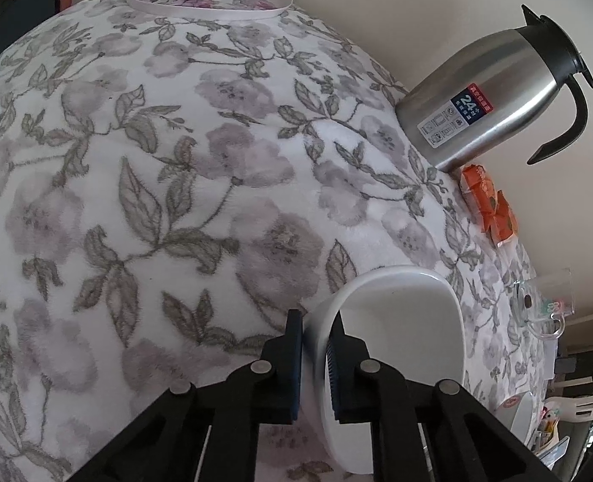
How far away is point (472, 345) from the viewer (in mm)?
230

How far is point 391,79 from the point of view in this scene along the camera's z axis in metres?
0.335

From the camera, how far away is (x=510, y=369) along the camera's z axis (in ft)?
0.862

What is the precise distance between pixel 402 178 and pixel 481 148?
0.130m

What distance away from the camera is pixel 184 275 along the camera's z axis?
0.139 metres

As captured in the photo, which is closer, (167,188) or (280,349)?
(280,349)

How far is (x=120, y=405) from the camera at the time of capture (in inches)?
3.87

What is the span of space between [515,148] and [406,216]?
1.069 ft

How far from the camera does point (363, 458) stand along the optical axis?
0.091 metres

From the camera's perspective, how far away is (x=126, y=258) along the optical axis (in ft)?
0.416

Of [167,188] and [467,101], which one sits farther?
[467,101]

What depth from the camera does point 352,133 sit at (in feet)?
0.777

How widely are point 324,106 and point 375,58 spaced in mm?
232

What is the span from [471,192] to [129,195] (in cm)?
36.9

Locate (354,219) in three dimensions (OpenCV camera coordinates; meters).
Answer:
(0.046, -0.018, 0.204)

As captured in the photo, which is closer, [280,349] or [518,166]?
[280,349]

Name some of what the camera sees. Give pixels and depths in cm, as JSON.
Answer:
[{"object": "flowered tablecloth", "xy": [185, 171], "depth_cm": 15.6}]

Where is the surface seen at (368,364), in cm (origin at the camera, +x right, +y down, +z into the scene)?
(2.3, 4.0, 7.5)
